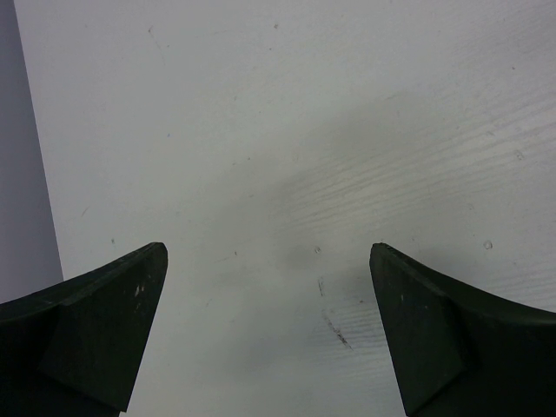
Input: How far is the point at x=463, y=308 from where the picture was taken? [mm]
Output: 75 mm or so.
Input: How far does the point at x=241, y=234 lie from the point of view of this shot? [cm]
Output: 23.5 cm, roughly.
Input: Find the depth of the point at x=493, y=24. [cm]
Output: Estimated at 17.1 cm.
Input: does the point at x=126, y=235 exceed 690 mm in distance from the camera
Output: no
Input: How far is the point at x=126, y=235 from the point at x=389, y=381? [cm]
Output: The distance is about 23.0 cm.
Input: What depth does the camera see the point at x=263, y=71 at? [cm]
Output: About 23.1 cm.
